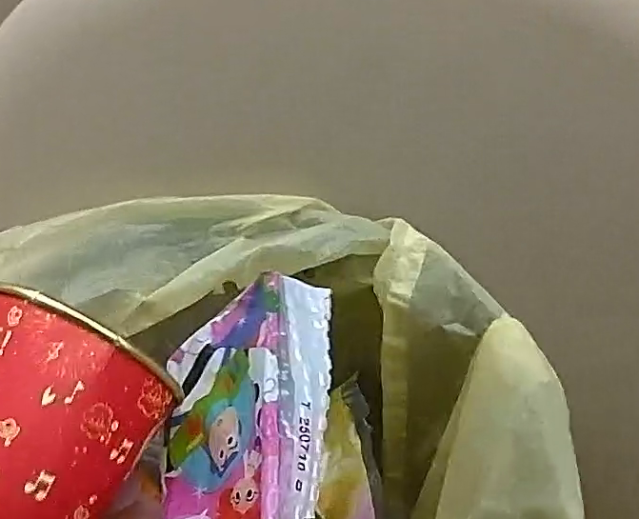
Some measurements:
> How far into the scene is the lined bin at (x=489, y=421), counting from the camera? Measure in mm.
151 millimetres.
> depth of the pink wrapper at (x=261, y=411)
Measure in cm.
14.2 centimetres.
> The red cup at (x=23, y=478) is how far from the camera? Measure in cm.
12.5 centimetres.
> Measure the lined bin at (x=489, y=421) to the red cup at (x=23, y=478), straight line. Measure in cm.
12.4 centimetres.
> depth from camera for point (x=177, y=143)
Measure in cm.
21.3 centimetres.
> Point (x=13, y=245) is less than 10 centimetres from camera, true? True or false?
False.
